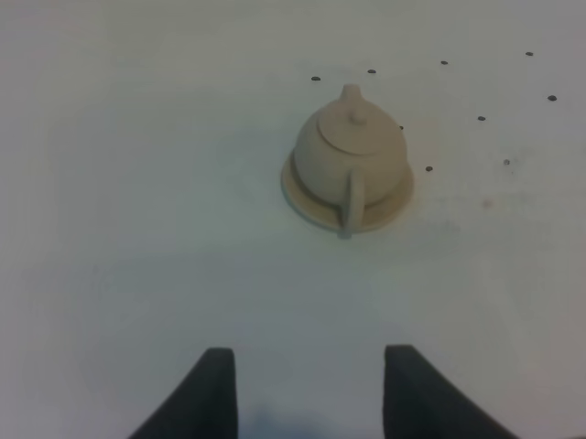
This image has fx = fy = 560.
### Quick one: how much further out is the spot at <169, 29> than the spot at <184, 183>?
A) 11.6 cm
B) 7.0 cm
A

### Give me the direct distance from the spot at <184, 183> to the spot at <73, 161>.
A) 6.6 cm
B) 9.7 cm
B

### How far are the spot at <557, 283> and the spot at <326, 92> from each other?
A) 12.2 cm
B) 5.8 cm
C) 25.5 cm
C

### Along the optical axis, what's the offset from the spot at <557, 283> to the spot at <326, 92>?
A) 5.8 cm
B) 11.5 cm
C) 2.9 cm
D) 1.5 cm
B

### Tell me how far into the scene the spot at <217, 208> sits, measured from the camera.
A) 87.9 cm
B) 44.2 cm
B

